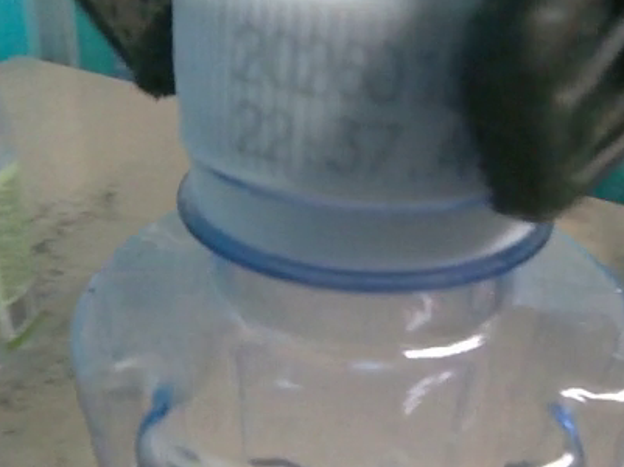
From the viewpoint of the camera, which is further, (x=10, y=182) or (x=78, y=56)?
(x=78, y=56)

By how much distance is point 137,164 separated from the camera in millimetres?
537

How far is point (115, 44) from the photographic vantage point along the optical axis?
52 millimetres

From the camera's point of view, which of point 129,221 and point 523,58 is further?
point 129,221

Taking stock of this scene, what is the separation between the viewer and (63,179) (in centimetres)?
49.5

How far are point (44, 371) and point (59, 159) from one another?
0.849 ft

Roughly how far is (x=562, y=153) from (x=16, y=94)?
0.69 metres

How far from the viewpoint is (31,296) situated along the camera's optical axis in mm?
296

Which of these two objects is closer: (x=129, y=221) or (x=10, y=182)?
(x=10, y=182)

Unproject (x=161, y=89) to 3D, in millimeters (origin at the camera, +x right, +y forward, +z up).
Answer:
(-13, 56, 13)

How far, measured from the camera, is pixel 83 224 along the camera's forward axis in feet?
1.45

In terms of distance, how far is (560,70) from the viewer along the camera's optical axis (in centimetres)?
3.0

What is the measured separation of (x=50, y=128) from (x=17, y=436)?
36.8cm

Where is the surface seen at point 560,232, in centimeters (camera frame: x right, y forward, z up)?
(21.6, 51.8, 0.1)

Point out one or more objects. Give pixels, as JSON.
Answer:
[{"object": "clear blue-tinted plastic bottle", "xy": [369, 428]}, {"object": "round white plastic screw cap", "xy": [308, 87]}]

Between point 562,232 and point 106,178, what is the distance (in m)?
0.39

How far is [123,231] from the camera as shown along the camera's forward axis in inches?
17.42

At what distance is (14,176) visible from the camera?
265mm
